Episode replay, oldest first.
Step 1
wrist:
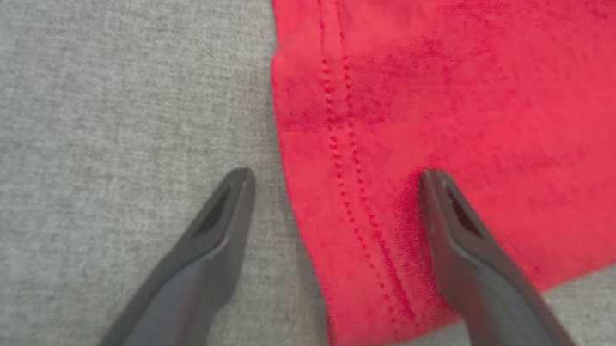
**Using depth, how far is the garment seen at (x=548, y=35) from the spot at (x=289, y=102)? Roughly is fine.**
0.08 meters

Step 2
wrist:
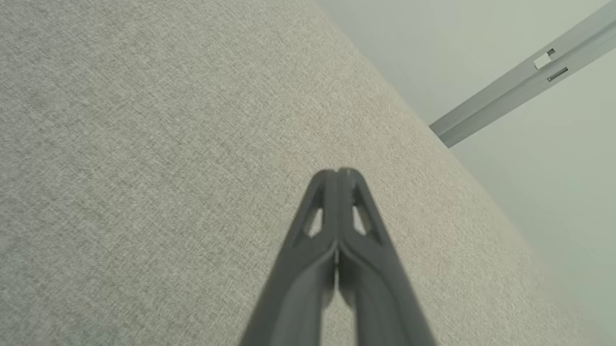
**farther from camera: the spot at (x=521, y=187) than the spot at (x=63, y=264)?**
yes

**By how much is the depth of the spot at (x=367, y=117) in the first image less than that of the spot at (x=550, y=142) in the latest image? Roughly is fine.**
0.61 meters

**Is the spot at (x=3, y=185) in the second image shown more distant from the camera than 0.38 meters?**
no

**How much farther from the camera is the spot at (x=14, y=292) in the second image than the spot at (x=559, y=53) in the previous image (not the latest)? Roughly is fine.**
0.03 meters

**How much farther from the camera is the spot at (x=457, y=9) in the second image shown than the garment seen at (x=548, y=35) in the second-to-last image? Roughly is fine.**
0.51 meters

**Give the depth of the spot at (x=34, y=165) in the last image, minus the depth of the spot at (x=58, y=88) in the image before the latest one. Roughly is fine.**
0.07 meters

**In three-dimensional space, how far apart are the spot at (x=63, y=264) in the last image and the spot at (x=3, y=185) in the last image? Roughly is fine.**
0.04 meters

